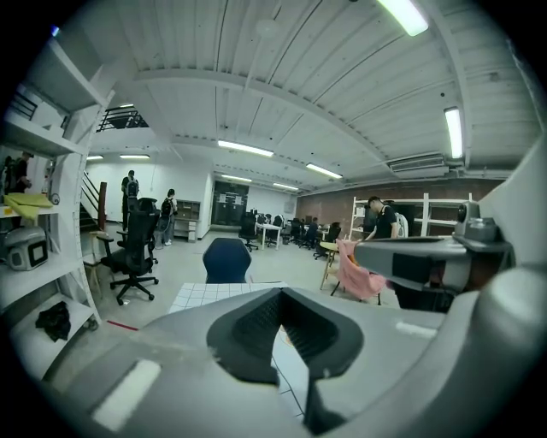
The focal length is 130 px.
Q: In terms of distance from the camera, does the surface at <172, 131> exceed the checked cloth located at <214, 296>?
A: yes
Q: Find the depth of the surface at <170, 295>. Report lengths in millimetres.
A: Roughly 1208 millimetres.
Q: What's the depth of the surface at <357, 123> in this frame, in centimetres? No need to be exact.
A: Estimated at 162 centimetres.
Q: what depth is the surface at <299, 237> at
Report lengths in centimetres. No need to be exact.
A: Roughly 524 centimetres from the viewpoint.
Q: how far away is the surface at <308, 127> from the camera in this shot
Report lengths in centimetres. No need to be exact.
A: About 209 centimetres from the camera.
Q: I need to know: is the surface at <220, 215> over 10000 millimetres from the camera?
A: no
